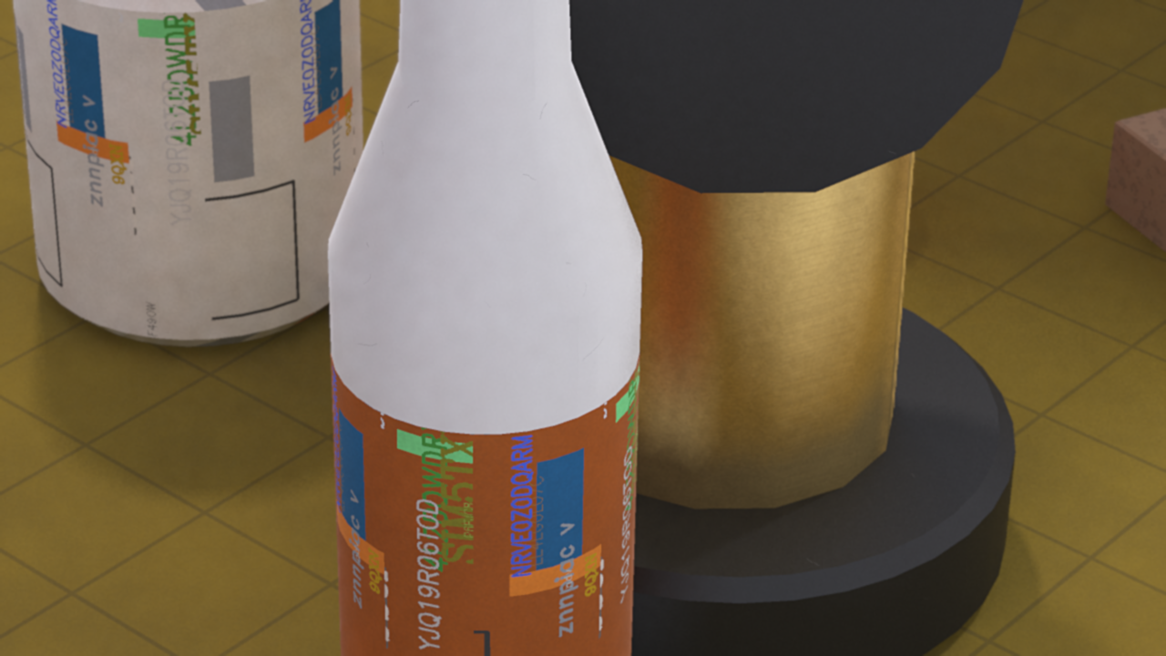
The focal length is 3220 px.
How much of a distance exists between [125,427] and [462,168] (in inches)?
9.64

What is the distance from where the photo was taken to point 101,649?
73.0 centimetres

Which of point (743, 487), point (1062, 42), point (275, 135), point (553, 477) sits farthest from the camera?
point (1062, 42)

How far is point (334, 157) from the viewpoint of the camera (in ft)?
2.699

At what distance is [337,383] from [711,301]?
0.103 m

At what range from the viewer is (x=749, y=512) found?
2.357 feet

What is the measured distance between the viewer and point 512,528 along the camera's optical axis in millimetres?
615

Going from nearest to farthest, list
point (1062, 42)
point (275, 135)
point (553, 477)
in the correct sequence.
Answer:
point (553, 477), point (275, 135), point (1062, 42)

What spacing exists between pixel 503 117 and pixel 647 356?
0.133m

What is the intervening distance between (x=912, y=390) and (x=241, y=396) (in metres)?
0.173

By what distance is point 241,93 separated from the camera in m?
0.792

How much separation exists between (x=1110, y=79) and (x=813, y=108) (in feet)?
1.114

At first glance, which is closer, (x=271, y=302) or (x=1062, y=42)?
(x=271, y=302)

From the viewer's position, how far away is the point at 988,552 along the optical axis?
2.410 feet

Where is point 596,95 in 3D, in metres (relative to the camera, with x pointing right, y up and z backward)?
(0.003, 0.046, -0.642)

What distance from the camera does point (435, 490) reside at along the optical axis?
61.1 centimetres

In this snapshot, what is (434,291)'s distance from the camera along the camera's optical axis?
59.0 centimetres

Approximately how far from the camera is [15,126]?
93.1 centimetres

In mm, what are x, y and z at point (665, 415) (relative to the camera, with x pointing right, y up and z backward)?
(18, -19, -709)

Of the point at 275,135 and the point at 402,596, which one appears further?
the point at 275,135

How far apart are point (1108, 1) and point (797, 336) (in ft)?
1.141

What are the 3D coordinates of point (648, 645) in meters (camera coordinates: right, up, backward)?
(0.014, -0.070, -0.707)
